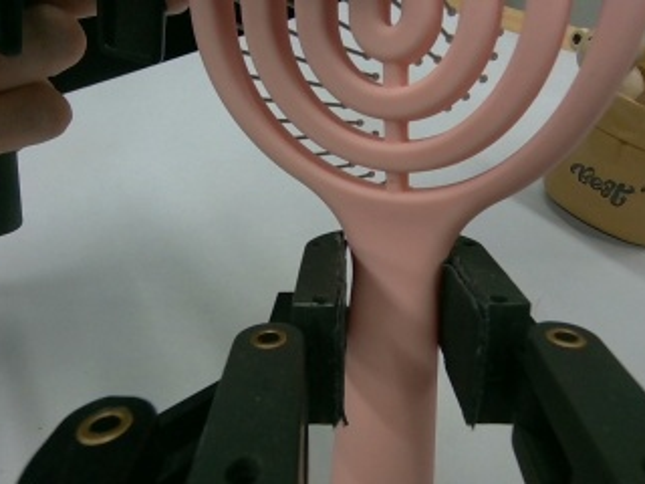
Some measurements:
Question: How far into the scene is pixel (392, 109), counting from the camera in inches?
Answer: 3.0

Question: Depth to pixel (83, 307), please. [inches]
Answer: 9.9

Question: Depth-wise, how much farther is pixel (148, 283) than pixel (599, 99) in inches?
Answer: 7.6

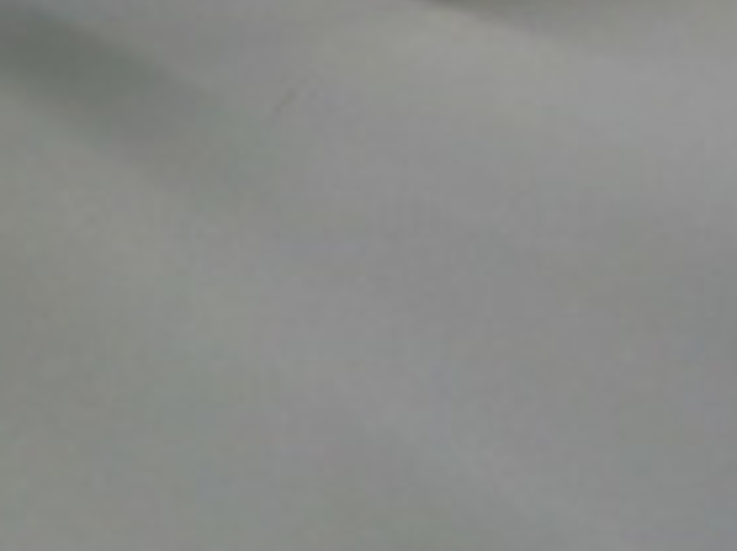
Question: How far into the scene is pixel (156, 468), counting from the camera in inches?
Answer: 7.9

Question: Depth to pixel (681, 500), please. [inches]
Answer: 7.0

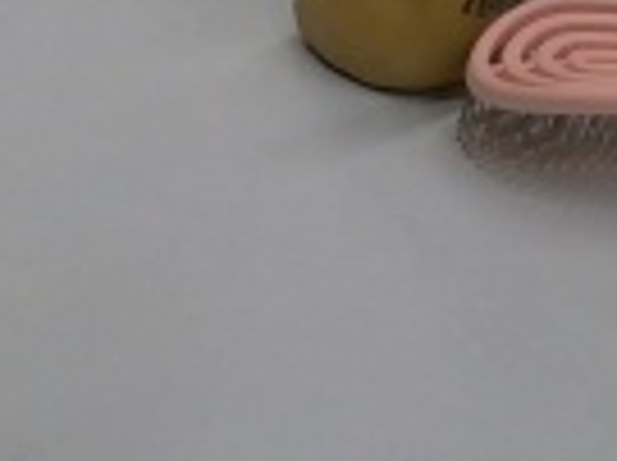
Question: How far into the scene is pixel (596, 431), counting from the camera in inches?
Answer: 9.0

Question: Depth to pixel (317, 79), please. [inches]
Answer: 13.9

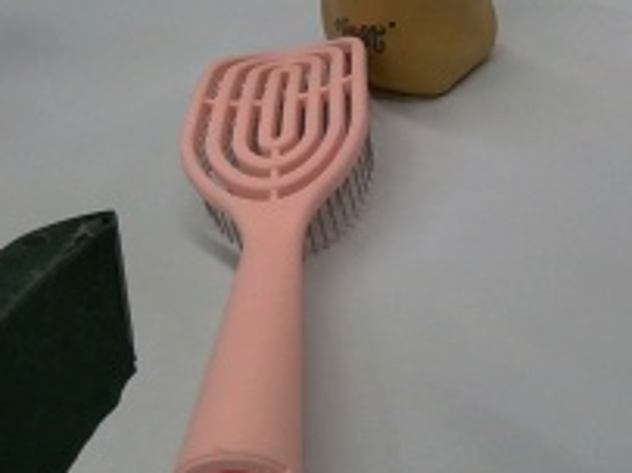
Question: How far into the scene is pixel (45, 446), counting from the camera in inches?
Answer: 3.0

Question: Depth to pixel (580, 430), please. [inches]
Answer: 6.9

